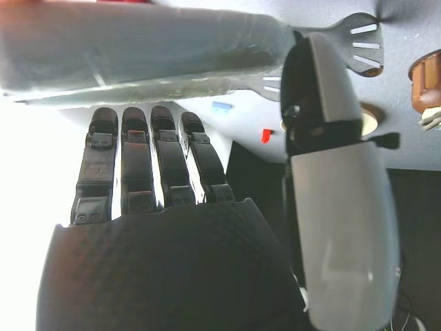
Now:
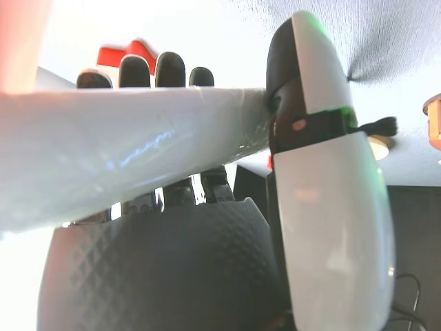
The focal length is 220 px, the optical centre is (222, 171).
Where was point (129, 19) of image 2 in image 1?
out of view
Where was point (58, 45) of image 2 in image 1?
out of view
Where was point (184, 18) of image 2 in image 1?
out of view
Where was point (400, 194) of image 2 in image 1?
[391, 176]
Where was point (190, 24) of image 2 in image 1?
out of view
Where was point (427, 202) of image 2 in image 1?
[416, 185]
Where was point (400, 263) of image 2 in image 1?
hidden
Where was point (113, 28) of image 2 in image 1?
out of view
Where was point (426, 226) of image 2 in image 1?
[413, 208]
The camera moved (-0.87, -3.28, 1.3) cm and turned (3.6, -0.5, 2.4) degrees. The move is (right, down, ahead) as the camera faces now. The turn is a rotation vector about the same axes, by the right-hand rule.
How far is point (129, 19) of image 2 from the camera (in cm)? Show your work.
Same point in image 1: out of view, so can't triangulate
Depth ≈ 14.2 cm
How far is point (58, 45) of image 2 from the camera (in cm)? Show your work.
Same point in image 1: out of view, so can't triangulate
Depth ≈ 17.5 cm
